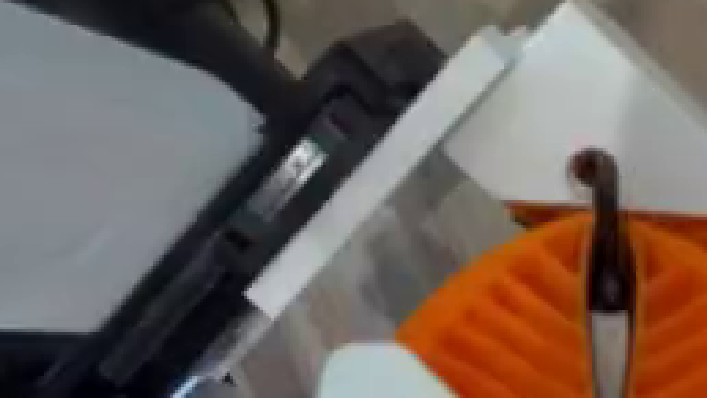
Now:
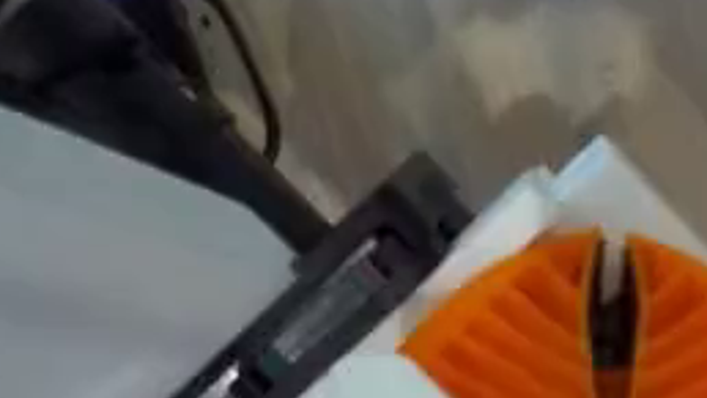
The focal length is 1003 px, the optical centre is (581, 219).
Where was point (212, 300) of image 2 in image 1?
[194, 151]
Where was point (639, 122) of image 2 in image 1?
[649, 5]
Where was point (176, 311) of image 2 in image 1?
[160, 161]
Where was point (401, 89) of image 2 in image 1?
out of view
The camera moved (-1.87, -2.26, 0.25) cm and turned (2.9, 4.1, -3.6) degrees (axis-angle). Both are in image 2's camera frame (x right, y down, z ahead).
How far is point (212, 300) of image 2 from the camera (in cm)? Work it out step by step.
Match in image 1: (194, 151)
Lens distortion: small
Corrected for the turn = (194, 151) rotated by (-2.9, -4.1, 3.6) degrees = (114, 173)
Shift in y = 173 - 300 = -127 px
Pixels from centre = 173 - 219 = -46 px
Depth = (focal length × move down - pixels from centre × move ahead) / shift = (1003 × (-2.26) - (-46) × 0.25) / (-127) = (-2266.78 - (-11.5)) / (-127) = -2255.28 / (-127) = 17.8 cm
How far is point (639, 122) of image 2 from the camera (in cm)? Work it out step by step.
Match in image 1: (649, 5)
Lens distortion: small
Corrected for the turn = (649, 5) rotated by (-2.9, -4.1, 3.6) degrees = (588, 60)
Shift in y = 60 - 122 = -62 px
Pixels from centre = 60 - 219 = -159 px
Depth = (focal length × move down - pixels from centre × move ahead) / shift = (1003 × (-2.26) - (-159) × 0.25) / (-62) = (-2266.78 - (-39.75)) / (-62) = -2227.03 / (-62) = 35.9 cm
